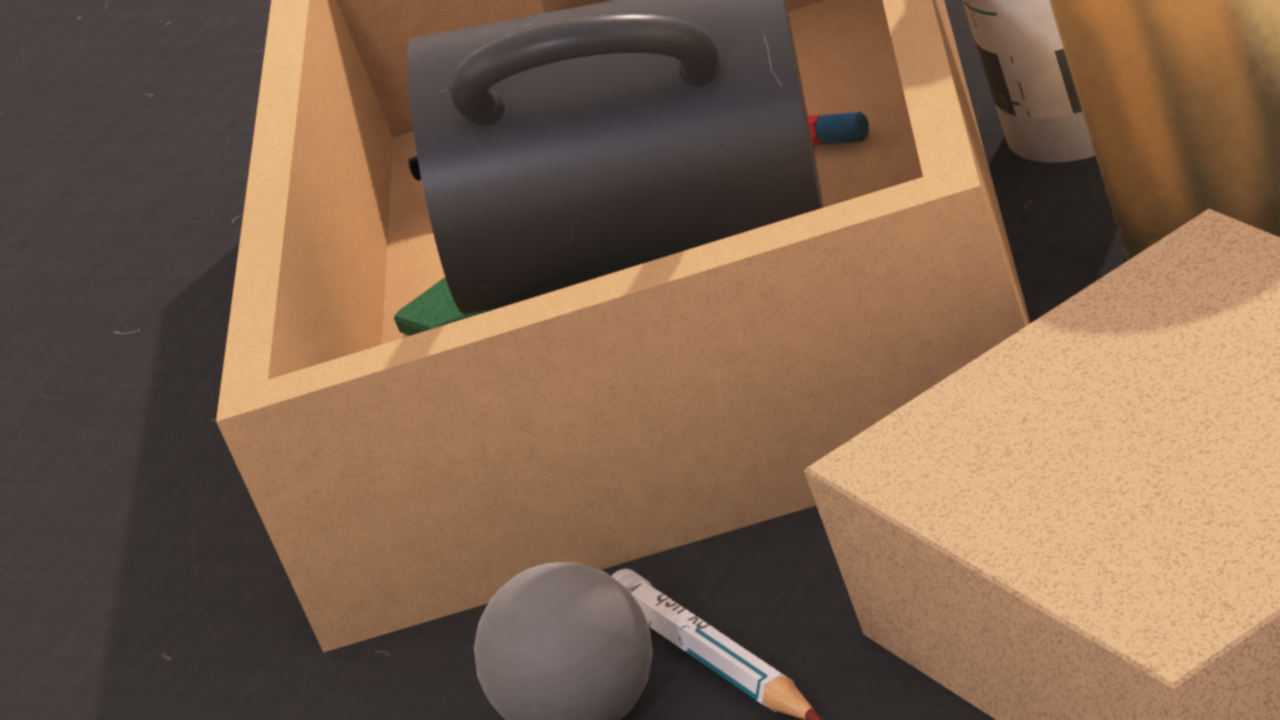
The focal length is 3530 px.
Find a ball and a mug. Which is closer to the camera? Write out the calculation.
Ball: pixel (563, 646), depth ≈ 82.8 cm
Mug: pixel (605, 139), depth ≈ 91.3 cm
Compare the depths: 82.8 < 91.3
Closer to the camera: ball
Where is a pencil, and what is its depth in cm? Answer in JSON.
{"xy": [716, 649], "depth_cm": 85.1}
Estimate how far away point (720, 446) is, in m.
0.897
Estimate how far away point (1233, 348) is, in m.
0.810
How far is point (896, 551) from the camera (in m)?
0.804
